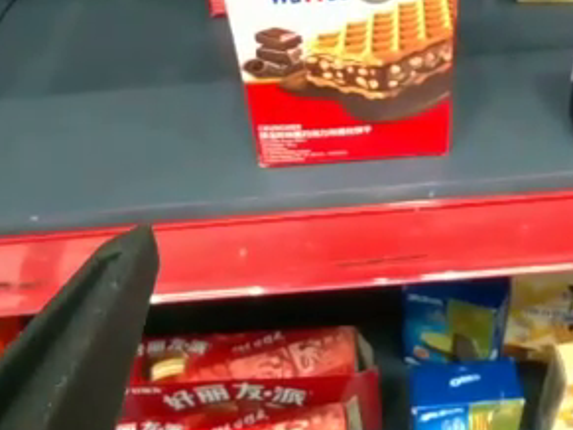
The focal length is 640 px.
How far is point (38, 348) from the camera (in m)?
0.087
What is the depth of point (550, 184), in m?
0.294
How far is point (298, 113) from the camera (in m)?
0.281
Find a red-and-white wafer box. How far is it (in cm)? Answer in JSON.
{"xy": [337, 26], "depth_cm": 25.4}
